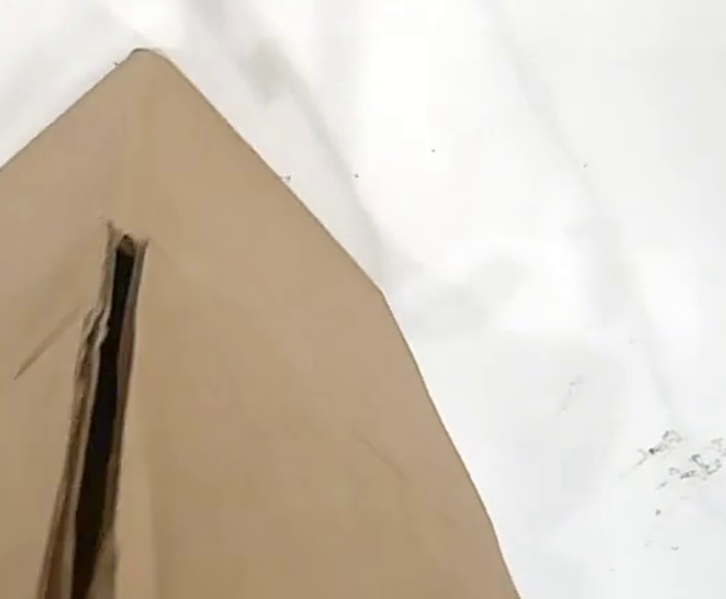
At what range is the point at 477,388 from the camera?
0.192 metres

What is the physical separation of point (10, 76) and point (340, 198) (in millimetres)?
75

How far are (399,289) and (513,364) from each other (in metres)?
0.038

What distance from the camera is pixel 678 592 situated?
25.5 cm

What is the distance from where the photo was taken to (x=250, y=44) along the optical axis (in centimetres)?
13.1

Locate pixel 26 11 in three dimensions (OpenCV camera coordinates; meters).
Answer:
(-0.063, -0.054, 0.116)

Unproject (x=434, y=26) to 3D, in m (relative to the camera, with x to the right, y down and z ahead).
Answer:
(0.013, -0.051, 0.138)

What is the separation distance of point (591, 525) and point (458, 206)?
0.117 meters

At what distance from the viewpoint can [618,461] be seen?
0.708ft

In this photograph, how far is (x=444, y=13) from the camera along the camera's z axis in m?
0.137

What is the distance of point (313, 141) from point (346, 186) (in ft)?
0.042

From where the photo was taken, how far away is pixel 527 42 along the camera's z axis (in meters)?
0.144

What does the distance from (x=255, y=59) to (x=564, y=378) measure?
11.3cm

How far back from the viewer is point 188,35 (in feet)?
0.416

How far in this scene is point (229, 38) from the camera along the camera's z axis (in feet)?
0.423

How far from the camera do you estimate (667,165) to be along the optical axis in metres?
0.166

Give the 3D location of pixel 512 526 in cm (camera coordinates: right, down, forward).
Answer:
(3.9, 6.7, 22.4)
